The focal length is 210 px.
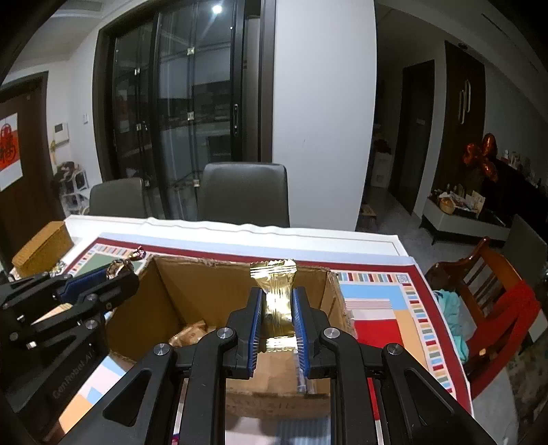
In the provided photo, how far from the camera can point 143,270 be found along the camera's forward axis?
0.730 feet

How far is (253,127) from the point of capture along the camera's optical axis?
1.22 m

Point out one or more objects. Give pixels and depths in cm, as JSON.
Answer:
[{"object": "flat gold wafer packet", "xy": [275, 291], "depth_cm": 12.3}]

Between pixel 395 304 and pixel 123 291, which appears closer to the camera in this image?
pixel 123 291

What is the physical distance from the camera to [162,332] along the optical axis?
253 millimetres

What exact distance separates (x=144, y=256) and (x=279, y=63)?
117.3cm

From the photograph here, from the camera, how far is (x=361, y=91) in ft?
3.08

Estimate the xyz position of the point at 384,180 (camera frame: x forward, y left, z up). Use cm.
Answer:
(307.4, -175.6, 90.8)

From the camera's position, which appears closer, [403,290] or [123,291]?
[123,291]

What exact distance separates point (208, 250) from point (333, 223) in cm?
107.9

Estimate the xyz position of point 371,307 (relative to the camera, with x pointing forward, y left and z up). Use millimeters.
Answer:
(362, -182, -139)

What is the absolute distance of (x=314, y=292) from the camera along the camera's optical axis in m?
0.25

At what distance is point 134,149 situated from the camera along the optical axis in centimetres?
140.2

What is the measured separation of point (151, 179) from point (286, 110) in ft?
4.14

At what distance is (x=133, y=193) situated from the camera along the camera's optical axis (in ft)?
2.36

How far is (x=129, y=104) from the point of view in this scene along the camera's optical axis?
46.19 inches

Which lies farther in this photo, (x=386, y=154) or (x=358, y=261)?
(x=386, y=154)

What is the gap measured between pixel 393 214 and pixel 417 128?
126.5cm
